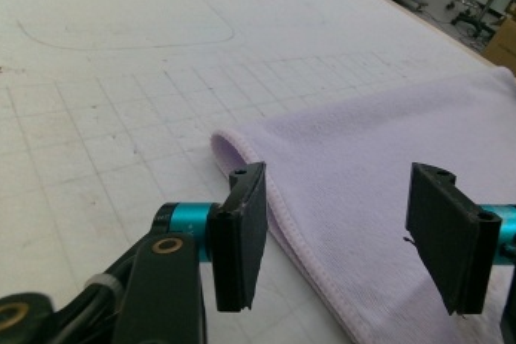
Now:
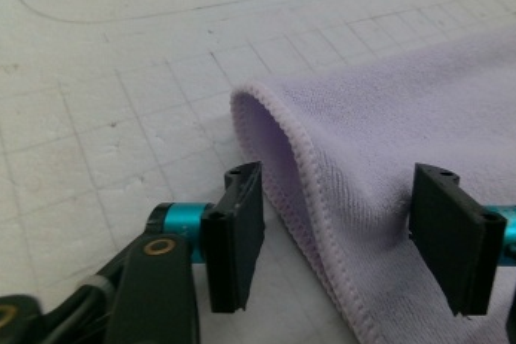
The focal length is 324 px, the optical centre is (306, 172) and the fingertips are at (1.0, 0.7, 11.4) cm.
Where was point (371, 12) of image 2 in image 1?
[281, 56]
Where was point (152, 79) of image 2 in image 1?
[122, 84]
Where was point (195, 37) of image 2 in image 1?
[153, 63]
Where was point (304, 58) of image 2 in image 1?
[232, 80]
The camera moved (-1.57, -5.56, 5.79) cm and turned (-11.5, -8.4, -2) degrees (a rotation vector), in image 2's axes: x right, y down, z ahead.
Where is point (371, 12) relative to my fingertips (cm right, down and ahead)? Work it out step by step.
Match in image 1: (281, 56)
Lens distortion: small
With the camera's turn undone = (281, 56) rotated by (11.5, 8.4, 2) degrees = (334, -24)
Shift in x = 334 - 371 = -37 px
Pixels from centre = 334 - 306 = 28 px
Depth = (focal length × move right - pixels from centre × move ahead) / shift = (324 × (-1.57) - 28 × 5.79) / (-37) = (-508.68 - 162.12) / (-37) = -670.8 / (-37) = 18.1 cm
Right of the camera = (x - centre x) × depth / focal length = (371 - 306) × 18.1 / 324 = 3.6 cm
Down from the camera = (y - centre y) × depth / focal length = (12 - 172) × 18.1 / 324 = -8.9 cm
From the fingertips = (right, down, depth) - fingertips = (3.6, -8.9, 18.1) - (1.0, 0.7, 11.4) = (2.6, -9.6, 6.7) cm
Would closing now pinch that exact spot? no
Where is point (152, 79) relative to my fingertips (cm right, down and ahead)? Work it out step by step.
Match in image 1: (122, 84)
Lens distortion: small
With the camera's turn undone = (122, 84) rotated by (11.5, 8.4, 2) degrees = (173, 12)
Shift in y = 12 - 79 = -67 px
Pixels from centre = 12 - 172 = -160 px
Depth = (focal length × move down - pixels from centre × move ahead) / shift = (324 × (-5.56) - (-160) × 5.79) / (-67) = (-1801.44 - (-926.4)) / (-67) = -875.04 / (-67) = 13.1 cm
Right of the camera = (x - centre x) × depth / focal length = (152 - 306) × 13.1 / 324 = -6.2 cm
Down from the camera = (y - centre y) × depth / focal length = (79 - 172) × 13.1 / 324 = -3.8 cm
From the fingertips = (right, down, depth) - fingertips = (-6.2, -3.8, 13.1) - (1.0, 0.7, 11.4) = (-7.2, -4.5, 1.7) cm
Would closing now pinch that exact spot? no
